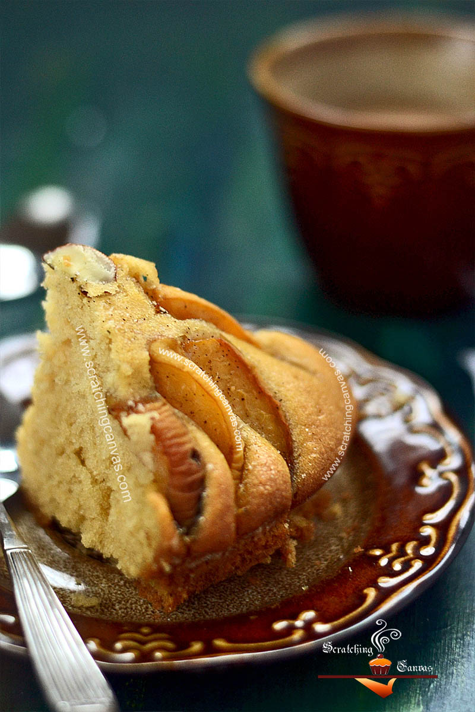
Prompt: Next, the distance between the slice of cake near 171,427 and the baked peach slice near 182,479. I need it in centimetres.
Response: 1.3 cm

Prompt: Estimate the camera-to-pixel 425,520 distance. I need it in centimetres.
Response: 33.4 cm

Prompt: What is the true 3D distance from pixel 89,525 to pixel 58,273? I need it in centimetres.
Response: 7.0 cm

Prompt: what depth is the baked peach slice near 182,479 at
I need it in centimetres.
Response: 30.3 cm

